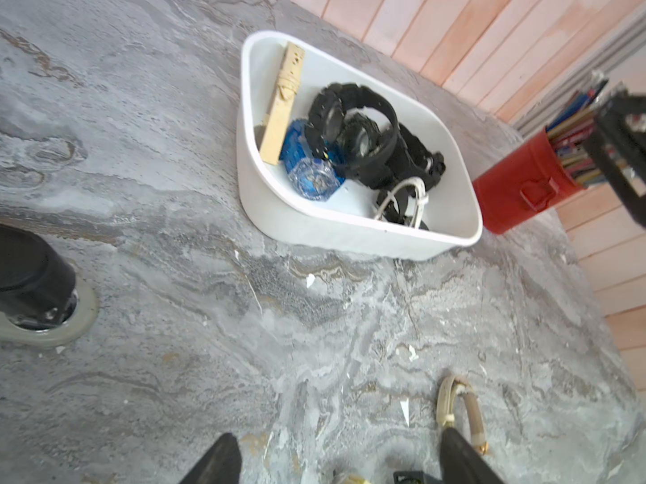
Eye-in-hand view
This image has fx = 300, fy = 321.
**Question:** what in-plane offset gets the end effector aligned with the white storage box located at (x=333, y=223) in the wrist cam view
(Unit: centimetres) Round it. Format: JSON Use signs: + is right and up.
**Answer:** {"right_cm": 0, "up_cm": 2}

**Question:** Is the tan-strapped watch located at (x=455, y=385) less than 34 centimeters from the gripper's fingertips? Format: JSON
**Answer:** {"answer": true}

